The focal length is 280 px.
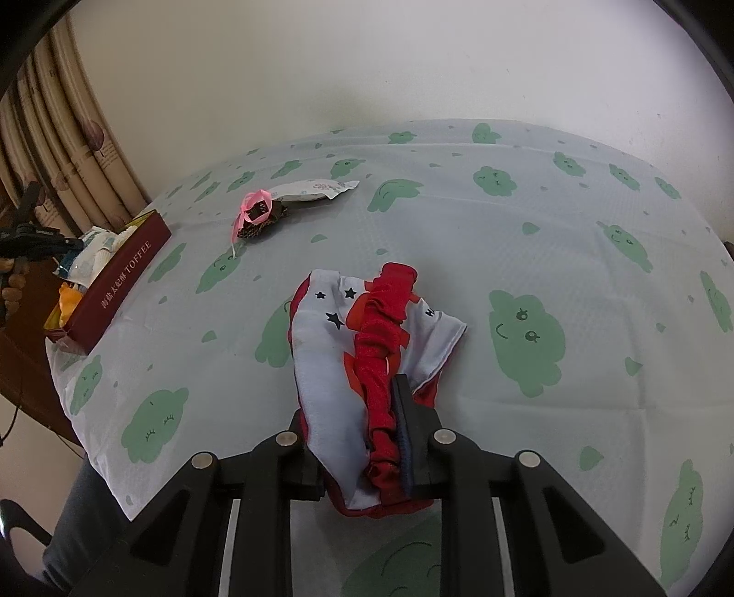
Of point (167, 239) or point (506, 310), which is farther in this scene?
point (167, 239)

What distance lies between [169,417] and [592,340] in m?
0.26

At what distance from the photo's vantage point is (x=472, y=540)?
0.04 metres

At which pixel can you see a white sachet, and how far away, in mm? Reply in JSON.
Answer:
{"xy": [312, 188], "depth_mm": 237}

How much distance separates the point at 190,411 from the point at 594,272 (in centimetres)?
27.4

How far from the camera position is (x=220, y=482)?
0.06 m

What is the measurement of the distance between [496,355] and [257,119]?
617 millimetres

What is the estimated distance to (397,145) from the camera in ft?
1.12

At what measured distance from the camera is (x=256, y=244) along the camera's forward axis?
24.5cm

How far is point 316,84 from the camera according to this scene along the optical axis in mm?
384

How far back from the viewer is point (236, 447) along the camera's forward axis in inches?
4.85

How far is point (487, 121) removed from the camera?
1.143ft

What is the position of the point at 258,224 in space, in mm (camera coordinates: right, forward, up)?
(-98, 238, 80)

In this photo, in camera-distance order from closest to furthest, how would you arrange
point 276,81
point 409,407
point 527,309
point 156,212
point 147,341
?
point 409,407 < point 527,309 < point 147,341 < point 156,212 < point 276,81

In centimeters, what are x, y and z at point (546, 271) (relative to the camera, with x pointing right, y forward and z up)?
(11.5, 15.2, 2.6)

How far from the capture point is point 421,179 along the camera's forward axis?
25.9cm

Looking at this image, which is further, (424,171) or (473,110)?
(473,110)

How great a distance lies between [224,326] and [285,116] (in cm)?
48.6
